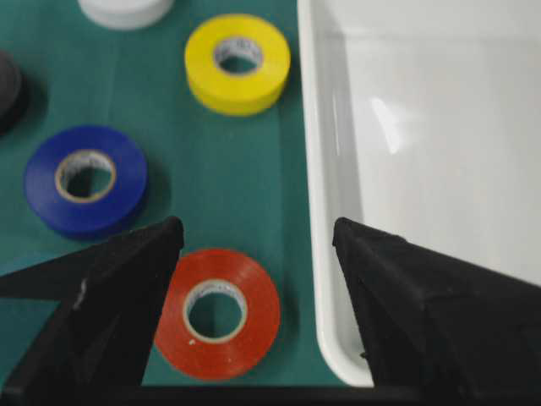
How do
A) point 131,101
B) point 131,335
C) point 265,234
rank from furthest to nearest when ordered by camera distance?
point 131,101
point 265,234
point 131,335

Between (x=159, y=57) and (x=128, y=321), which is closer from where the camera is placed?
(x=128, y=321)

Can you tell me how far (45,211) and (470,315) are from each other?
11.55 inches

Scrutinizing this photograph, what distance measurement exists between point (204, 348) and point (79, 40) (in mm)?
247

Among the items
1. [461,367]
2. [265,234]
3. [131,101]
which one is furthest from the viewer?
[131,101]

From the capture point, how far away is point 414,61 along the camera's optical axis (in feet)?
1.355

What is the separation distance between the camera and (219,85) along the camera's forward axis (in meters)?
0.373

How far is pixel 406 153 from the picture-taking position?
38.0 centimetres

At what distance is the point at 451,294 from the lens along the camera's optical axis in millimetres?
92

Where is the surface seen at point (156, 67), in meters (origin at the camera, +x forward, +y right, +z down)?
(0.397, -0.080, -0.104)

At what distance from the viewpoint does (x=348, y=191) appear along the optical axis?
14.38 inches

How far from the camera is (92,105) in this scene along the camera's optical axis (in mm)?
381

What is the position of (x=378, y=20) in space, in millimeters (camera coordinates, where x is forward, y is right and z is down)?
(414, 84, -143)

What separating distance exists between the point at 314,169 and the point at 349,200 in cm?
5.1

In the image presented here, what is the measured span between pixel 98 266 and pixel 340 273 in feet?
0.816

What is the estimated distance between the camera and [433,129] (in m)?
0.389

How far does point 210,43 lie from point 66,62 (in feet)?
0.346

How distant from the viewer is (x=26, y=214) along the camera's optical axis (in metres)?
0.345

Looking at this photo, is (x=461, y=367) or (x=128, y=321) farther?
(x=128, y=321)

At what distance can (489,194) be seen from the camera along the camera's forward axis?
1.219 feet

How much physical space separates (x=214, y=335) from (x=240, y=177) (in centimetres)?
10.6

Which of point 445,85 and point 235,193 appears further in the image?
point 445,85

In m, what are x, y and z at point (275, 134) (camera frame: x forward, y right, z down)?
(0.381, 0.006, -0.053)
